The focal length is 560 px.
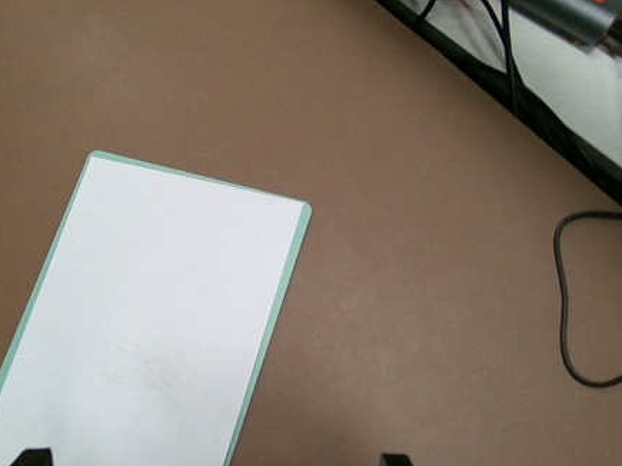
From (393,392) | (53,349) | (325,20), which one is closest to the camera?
(393,392)

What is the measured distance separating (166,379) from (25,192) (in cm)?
23.5

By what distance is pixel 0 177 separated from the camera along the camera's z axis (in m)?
0.518

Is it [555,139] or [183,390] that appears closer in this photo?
[183,390]

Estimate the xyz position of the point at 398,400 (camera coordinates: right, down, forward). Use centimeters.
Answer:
(6.6, 12.8, 42.0)

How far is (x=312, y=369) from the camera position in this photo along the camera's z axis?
0.433m

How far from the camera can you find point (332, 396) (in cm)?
42.6

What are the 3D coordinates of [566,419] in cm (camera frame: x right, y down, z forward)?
(18.2, 13.4, 40.6)

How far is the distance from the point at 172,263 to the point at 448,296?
230 millimetres

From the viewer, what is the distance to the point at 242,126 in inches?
19.94

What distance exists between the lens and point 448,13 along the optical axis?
0.527 meters

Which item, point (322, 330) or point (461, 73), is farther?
point (461, 73)

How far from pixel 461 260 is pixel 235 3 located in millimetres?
329

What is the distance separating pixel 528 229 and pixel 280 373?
0.740ft

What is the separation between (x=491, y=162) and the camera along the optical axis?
473 mm

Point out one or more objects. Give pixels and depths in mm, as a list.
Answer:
- white clipboard [145,352]: 448 mm

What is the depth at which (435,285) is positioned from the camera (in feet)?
1.461

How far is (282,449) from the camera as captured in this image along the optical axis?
1.367 feet
